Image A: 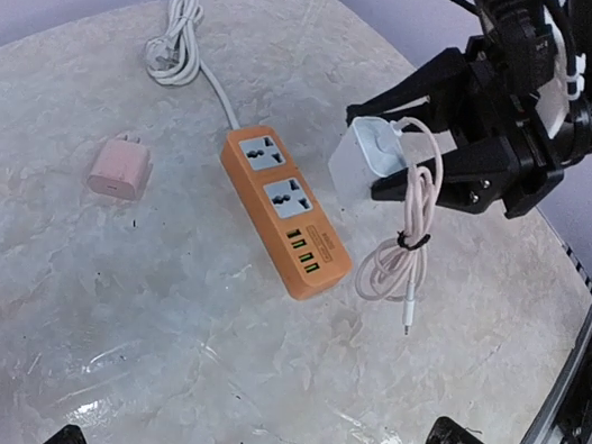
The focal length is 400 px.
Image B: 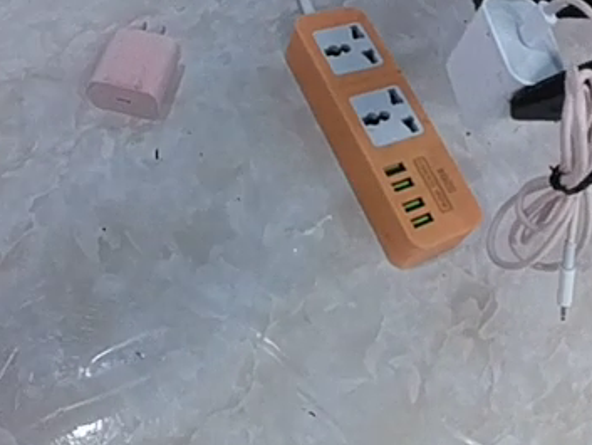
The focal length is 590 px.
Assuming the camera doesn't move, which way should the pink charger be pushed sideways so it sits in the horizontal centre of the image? Right
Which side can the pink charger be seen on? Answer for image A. Left
